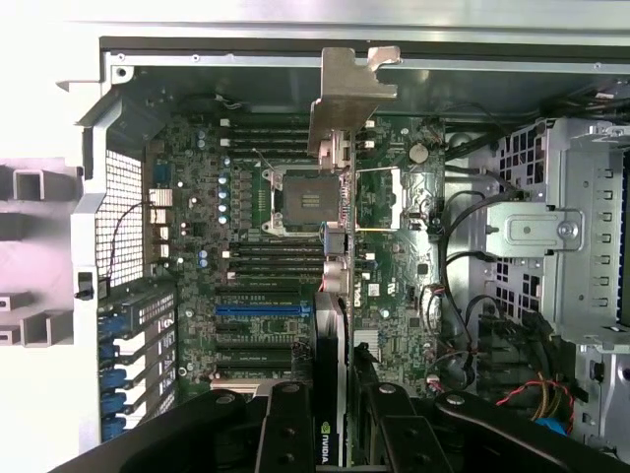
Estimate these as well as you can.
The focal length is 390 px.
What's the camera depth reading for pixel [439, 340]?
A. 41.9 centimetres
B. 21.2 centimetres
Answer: A.
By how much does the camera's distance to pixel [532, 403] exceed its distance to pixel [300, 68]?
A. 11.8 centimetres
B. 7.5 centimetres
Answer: B.
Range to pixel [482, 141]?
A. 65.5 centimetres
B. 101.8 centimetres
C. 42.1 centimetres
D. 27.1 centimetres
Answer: C.
